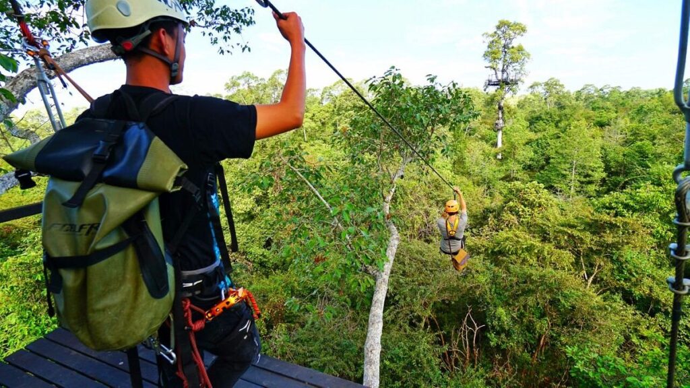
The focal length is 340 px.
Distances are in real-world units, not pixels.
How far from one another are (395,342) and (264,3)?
288 inches

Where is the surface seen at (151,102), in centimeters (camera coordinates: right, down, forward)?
(-53, -25, 94)

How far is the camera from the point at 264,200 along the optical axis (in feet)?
44.9

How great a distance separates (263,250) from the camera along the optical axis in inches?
478

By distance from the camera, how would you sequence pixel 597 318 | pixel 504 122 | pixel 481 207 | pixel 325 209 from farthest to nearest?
pixel 504 122 → pixel 481 207 → pixel 597 318 → pixel 325 209

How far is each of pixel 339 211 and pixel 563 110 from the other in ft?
103

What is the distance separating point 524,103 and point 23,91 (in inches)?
1651

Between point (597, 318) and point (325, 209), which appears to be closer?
point (325, 209)

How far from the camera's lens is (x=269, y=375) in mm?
2287

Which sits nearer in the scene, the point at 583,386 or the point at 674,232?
the point at 583,386

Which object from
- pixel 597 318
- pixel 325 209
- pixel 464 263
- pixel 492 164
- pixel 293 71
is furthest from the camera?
pixel 492 164

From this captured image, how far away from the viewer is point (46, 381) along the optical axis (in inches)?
87.8

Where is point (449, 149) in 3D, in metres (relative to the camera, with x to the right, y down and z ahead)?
(1.64, -0.71, 5.37)

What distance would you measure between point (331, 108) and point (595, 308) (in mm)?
17129

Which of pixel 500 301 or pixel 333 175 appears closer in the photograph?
pixel 333 175

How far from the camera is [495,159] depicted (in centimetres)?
2380

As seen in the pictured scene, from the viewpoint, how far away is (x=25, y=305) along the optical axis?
791cm

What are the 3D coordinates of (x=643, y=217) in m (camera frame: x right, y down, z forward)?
(9.74, 0.78, 11.12)

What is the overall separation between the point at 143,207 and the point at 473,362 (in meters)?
9.50

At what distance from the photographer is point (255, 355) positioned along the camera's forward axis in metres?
1.40

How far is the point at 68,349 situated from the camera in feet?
8.34

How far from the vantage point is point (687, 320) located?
8.77 m

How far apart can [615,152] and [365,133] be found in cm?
2036
